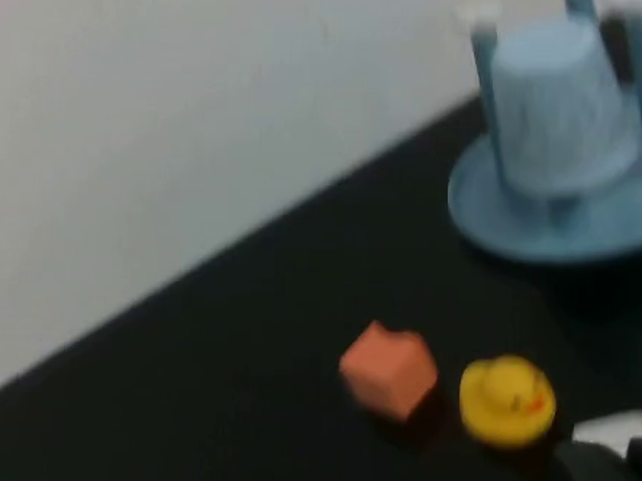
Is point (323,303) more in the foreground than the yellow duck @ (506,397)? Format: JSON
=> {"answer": false}
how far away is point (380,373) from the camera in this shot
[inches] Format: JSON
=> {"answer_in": 20.0}
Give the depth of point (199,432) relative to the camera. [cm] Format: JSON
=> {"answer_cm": 57.3}
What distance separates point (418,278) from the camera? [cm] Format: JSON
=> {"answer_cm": 61.7}
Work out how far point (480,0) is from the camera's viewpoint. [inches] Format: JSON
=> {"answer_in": 29.7}
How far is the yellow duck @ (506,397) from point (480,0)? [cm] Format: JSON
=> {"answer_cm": 40.4}
